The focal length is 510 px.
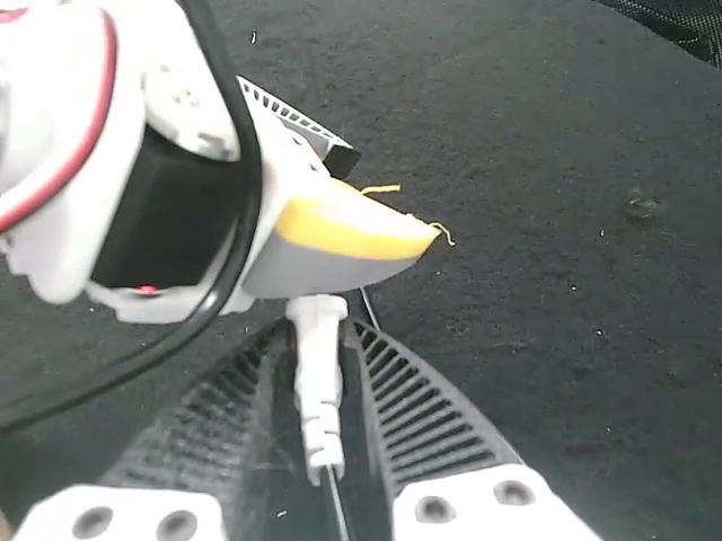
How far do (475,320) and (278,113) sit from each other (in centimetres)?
13.1

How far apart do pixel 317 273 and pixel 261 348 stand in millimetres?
22

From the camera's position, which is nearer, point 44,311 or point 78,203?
point 78,203

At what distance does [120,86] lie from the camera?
90mm

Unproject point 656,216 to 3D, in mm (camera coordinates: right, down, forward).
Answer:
(165, -25, 283)

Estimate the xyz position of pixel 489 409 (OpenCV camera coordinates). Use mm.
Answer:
(55, 60, 210)

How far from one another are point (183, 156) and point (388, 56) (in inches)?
11.29

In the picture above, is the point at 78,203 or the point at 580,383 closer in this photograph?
the point at 78,203

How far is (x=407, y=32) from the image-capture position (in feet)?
1.213

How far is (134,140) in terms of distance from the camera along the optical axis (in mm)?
91

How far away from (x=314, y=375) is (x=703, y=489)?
0.176 m

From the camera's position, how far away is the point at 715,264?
0.872 feet

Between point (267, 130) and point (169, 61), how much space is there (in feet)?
0.081

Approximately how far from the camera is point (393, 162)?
290 millimetres

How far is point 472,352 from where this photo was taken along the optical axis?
0.738ft

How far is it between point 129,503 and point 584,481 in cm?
17.9

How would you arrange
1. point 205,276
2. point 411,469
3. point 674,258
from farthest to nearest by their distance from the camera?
point 674,258
point 205,276
point 411,469

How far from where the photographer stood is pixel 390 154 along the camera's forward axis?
0.961ft

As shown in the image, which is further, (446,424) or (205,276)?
(205,276)

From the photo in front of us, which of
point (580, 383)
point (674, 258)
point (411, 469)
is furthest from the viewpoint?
point (674, 258)

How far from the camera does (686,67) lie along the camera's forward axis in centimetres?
37.6

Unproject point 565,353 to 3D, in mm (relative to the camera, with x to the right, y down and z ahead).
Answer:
(94, 40, 228)

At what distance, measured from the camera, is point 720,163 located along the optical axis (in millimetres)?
313
